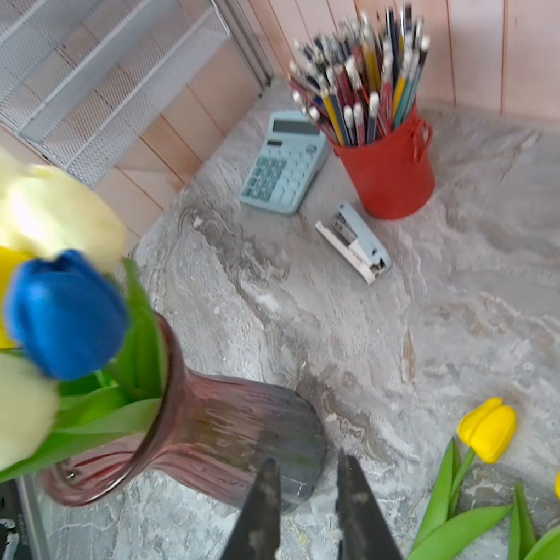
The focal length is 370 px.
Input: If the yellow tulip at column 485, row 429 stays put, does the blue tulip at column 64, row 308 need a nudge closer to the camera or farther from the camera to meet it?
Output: farther
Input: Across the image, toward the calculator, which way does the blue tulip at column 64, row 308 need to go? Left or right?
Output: right
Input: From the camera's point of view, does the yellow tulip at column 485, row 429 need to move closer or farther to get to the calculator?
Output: farther
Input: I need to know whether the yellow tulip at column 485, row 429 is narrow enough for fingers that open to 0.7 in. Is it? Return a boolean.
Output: false
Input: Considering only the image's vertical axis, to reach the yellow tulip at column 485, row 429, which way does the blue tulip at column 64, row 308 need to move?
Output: down
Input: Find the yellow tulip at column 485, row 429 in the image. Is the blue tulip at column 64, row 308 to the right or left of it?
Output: left
